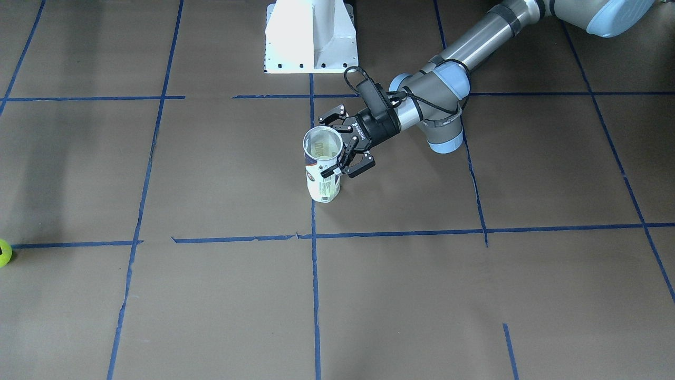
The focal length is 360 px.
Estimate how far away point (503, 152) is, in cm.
95.4
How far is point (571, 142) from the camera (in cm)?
97.1
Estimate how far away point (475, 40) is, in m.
0.803
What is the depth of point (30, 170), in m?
0.865
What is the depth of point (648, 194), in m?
0.919
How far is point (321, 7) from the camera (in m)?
0.924
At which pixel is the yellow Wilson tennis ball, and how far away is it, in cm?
(319, 147), 76.5 cm
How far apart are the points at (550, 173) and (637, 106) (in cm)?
37.7
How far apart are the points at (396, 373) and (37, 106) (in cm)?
108.7
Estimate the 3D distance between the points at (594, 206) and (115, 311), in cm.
111.7
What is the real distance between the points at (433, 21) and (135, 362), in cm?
118.3
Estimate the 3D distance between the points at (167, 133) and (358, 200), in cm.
51.4
